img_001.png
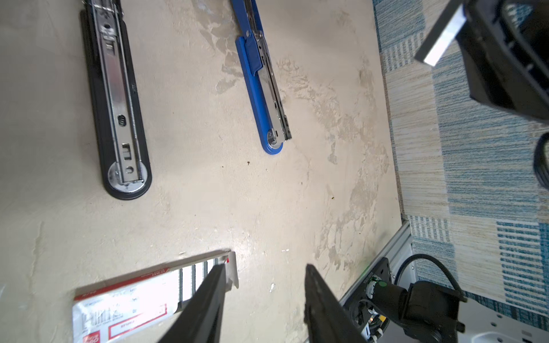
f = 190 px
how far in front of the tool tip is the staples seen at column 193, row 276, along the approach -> 73 mm.
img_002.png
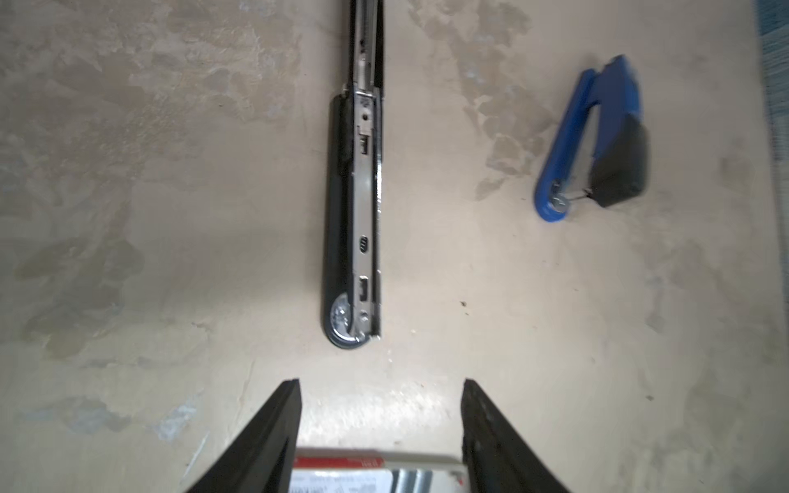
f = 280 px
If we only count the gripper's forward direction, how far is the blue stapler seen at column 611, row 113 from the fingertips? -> 174 mm.
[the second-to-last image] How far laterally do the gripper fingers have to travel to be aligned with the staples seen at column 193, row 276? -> Left: 73 mm.
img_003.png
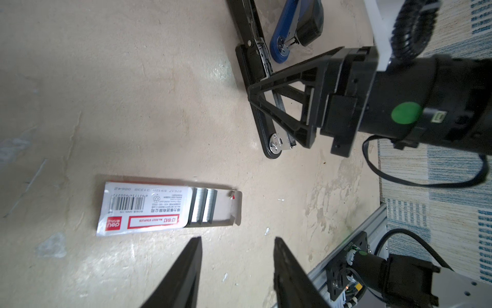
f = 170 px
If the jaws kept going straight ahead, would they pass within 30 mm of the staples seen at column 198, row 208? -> No.
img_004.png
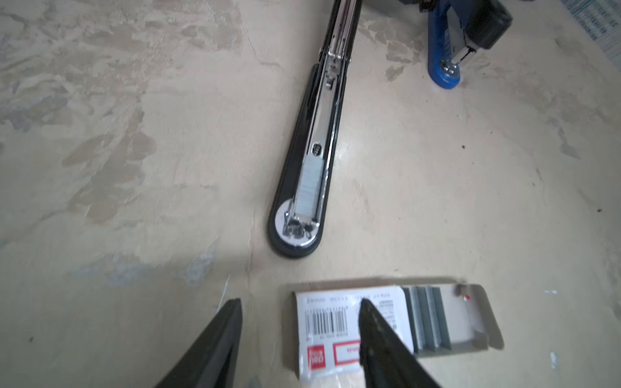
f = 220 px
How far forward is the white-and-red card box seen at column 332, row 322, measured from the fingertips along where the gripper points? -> 17 mm.
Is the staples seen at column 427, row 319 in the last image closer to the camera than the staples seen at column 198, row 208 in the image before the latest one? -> Yes.
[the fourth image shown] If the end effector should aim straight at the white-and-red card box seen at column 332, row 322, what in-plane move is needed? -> Right: 21 mm, down: 33 mm.
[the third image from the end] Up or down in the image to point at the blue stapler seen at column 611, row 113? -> Up.
